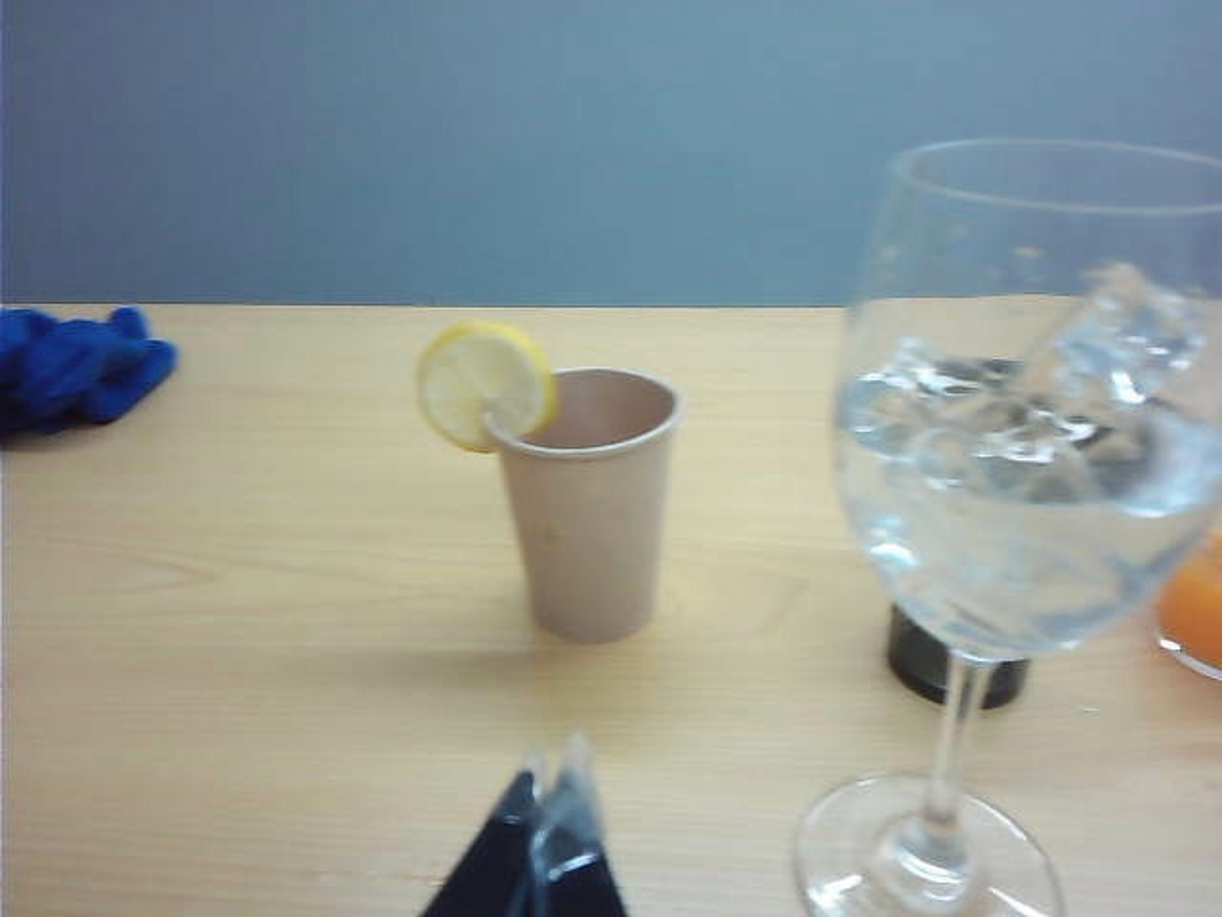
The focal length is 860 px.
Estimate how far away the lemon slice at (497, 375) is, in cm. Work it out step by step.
Physical size ≈ 5.3 cm
Endpoints: (423, 413), (542, 354)
Size in pixels = √((542 − 423)² + (413 − 354)²) = 133 px
Depth = focal length × physical size / size in pixels = 860 × 5.3 / 133 = 34.3 cm
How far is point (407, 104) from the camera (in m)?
0.653
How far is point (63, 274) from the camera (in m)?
0.741
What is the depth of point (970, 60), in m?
0.613
